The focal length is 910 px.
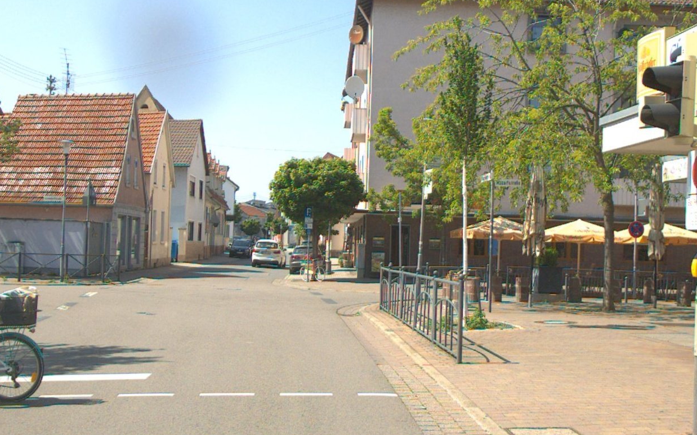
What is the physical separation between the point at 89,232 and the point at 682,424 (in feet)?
95.7

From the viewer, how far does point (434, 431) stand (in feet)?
23.1

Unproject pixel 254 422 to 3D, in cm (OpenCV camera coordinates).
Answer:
(-76, 159, 736)

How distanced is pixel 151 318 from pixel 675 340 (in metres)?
9.99

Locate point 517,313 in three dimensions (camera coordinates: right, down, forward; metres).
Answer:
(3.47, 1.90, 18.78)

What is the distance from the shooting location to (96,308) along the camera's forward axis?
2077 centimetres

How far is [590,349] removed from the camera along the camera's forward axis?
40.0 ft

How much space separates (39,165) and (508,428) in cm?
3564

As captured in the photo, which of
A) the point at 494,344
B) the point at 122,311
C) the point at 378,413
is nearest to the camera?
the point at 378,413

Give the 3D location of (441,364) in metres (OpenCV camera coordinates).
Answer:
(1.11, 1.68, 10.91)

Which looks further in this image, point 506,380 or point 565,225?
point 565,225

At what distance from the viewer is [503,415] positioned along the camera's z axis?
773 centimetres

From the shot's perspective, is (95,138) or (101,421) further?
(95,138)

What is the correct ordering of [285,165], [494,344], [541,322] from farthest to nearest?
[285,165]
[541,322]
[494,344]

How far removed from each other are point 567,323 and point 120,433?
10838mm

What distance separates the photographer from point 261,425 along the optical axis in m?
7.31

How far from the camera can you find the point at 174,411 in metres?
7.76

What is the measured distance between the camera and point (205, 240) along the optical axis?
219 feet

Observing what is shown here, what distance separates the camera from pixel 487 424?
7.40 meters

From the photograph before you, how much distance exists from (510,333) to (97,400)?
7860mm

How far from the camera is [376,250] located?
40.8 metres

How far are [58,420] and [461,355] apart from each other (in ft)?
17.1

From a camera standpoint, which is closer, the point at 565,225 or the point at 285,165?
the point at 565,225
